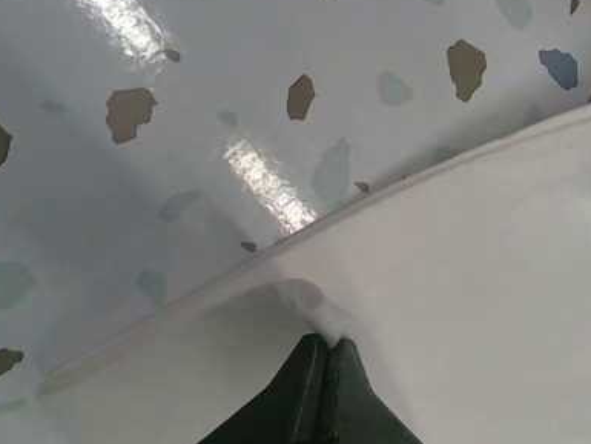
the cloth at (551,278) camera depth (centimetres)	21.7
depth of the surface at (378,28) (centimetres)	19.0
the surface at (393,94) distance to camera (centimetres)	19.5
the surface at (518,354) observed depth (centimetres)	21.9
